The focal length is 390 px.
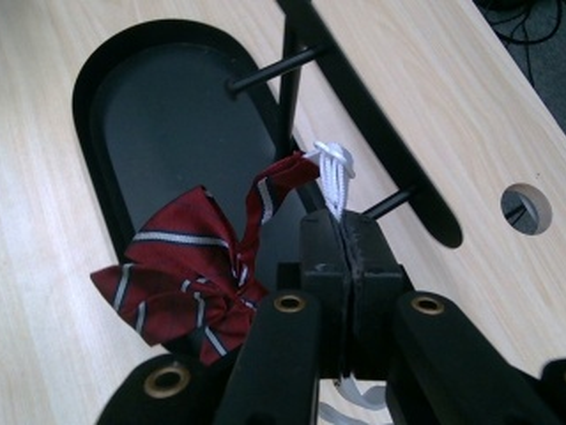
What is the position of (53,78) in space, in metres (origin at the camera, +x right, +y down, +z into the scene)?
(-0.202, -0.118, 0.345)

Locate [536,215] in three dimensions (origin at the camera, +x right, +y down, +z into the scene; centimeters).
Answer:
(24.3, 0.3, 35.8)

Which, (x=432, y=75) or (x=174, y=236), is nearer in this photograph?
(x=174, y=236)

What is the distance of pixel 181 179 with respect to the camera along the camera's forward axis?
321 mm

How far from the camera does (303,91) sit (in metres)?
0.360

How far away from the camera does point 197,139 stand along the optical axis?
33.3cm

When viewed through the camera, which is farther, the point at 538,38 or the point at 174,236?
the point at 538,38

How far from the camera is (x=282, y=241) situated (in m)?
0.311

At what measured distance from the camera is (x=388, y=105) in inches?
14.33

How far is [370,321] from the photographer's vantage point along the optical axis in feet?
0.247

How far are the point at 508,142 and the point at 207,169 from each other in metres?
0.286

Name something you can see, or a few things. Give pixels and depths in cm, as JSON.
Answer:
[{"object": "black peg rack bar", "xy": [365, 98], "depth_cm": 13.6}]

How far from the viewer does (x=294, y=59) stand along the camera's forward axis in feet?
0.486

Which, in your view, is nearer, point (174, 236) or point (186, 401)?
point (186, 401)

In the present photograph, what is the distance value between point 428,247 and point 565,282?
0.413 feet

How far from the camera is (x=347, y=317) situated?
7.7cm

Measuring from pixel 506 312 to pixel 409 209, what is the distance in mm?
116

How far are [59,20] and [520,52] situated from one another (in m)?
1.523
